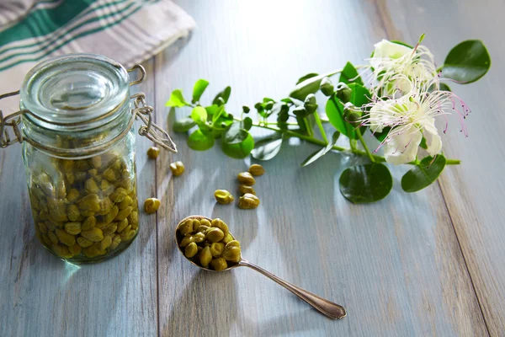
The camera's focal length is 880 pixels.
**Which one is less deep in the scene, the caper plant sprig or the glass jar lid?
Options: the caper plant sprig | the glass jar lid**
the glass jar lid

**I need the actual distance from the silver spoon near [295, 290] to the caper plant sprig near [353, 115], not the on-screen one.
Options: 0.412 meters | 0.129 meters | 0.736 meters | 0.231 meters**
0.129 meters

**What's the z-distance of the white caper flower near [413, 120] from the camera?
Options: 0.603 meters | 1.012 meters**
0.603 meters

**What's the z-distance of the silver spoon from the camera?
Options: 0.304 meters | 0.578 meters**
0.578 meters

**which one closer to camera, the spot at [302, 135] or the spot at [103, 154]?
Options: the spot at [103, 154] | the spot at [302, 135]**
the spot at [103, 154]

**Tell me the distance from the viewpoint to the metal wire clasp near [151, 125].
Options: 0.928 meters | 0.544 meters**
0.544 meters

